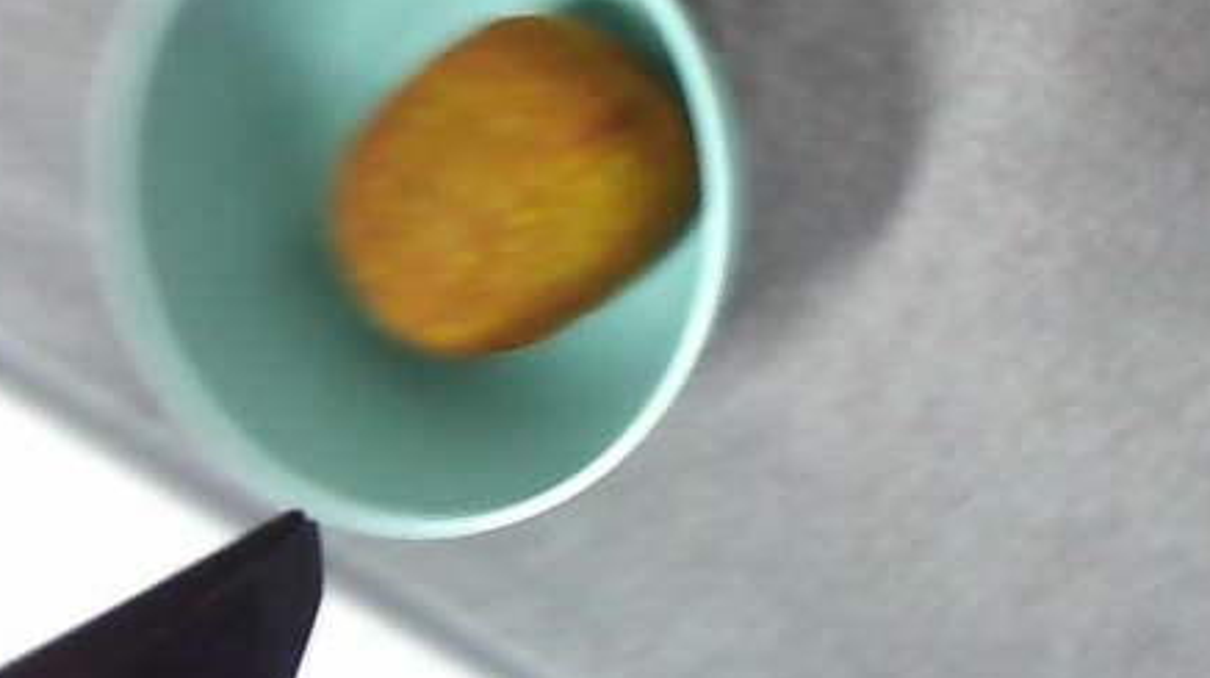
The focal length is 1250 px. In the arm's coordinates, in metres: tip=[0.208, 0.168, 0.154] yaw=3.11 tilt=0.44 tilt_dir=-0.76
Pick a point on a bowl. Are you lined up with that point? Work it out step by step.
Bowl: pixel (206, 142)
Where the gripper would land: (997, 351)
Error right in the picture ≈ -0.148 m
Error up in the picture ≈ 0.038 m
Picture right, in the arm's axes = (cos(yaw), sin(yaw)) = (cos(3.11), sin(3.11)) = (-1.000, 0.032)
Picture up, in the arm's axes = (-sin(yaw), cos(yaw)) = (-0.032, -1.000)
Move = error right × picture right + error up × picture up = -0.148 × (-1.000, 0.032) + 0.038 × (-0.032, -1.000) = (0.147, -0.043) m
New position = tip + move = (0.208, 0.168) + (0.147, -0.043) = (0.355, 0.125) m
Length of the move = √(0.147² + (-0.043)²) = 0.153 m
Lined up (within 0.02 m)? 0.153 ≥ 0.02, so no
